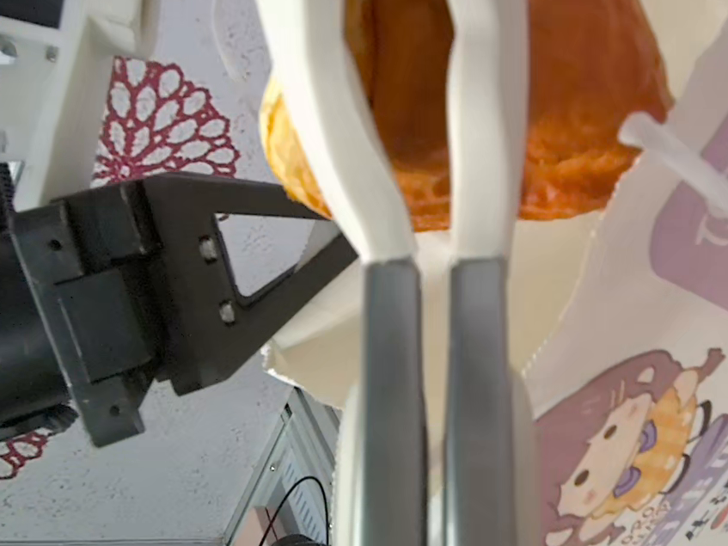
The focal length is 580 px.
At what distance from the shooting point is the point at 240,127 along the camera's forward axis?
0.599m

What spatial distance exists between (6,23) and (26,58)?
0.041 feet

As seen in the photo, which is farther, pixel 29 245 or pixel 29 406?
pixel 29 406

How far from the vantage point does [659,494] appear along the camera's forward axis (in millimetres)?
184

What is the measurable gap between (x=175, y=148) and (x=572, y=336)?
52.8cm

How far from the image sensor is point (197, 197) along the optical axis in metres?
0.192

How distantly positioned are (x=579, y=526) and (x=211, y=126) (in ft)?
1.688

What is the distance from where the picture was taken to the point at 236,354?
0.197 meters

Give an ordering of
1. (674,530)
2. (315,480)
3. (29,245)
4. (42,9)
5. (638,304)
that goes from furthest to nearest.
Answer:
(315,480) → (674,530) → (42,9) → (29,245) → (638,304)

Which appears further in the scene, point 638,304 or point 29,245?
point 29,245

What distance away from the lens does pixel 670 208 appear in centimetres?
12.1

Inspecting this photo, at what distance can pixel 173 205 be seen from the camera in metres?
0.189

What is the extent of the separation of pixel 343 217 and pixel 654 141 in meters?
0.071

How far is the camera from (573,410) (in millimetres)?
139

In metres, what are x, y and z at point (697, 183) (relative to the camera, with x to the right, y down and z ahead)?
(0.075, -0.019, 0.121)

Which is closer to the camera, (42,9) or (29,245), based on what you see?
(29,245)

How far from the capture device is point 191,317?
0.192m

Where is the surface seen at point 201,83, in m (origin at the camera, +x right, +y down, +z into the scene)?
(-0.151, -0.170, 0.570)

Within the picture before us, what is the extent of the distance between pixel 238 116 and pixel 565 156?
529mm

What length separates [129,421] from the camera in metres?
0.171

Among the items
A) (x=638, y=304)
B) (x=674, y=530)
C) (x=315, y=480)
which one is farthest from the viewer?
(x=315, y=480)

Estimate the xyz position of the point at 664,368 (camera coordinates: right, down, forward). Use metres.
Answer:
(0.084, 0.025, 0.151)

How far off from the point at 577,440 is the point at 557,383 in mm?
26
